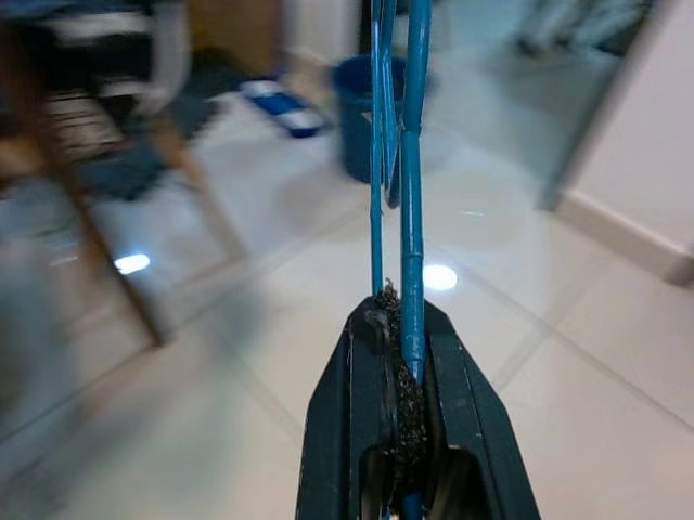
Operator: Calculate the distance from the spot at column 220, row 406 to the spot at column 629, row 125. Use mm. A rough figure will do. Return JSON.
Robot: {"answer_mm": 1051}
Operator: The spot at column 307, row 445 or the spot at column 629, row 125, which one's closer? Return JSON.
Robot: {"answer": "spot at column 307, row 445"}
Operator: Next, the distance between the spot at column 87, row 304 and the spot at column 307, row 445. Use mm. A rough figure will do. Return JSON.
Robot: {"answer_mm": 1052}
